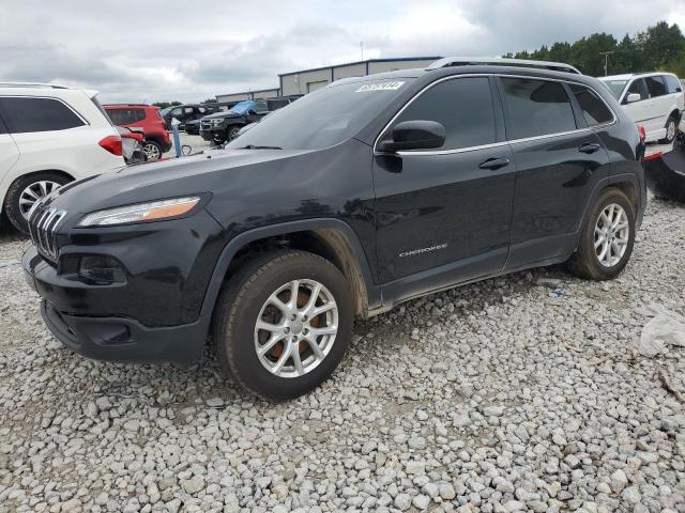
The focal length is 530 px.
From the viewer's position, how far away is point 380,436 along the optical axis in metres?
2.57

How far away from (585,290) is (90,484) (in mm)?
3668

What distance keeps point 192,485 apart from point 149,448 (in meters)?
0.38

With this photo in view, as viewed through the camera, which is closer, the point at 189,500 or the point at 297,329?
the point at 189,500

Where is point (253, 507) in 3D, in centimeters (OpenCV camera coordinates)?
(-37, 103, 215)

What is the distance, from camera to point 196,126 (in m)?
23.5

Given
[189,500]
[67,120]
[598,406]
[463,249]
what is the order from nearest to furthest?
[189,500] → [598,406] → [463,249] → [67,120]

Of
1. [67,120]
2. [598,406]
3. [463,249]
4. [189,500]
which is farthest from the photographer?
[67,120]

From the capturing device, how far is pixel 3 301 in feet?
14.5

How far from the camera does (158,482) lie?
2.31m

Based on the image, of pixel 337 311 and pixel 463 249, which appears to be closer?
pixel 337 311

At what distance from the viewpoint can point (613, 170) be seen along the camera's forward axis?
417 centimetres

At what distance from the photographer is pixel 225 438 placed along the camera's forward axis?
102 inches

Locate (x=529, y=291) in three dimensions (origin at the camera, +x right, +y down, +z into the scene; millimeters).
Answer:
(1505, 280, 4242)

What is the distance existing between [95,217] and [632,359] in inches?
121

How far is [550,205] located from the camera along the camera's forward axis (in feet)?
12.4

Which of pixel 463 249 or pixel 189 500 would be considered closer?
pixel 189 500

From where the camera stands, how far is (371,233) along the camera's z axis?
291 cm

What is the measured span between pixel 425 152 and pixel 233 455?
198 cm

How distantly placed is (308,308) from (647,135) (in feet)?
40.0

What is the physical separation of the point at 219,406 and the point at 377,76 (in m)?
2.39

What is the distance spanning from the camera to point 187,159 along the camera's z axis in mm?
3037

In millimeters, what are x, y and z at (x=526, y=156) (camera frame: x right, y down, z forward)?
(1256, -685, 3602)
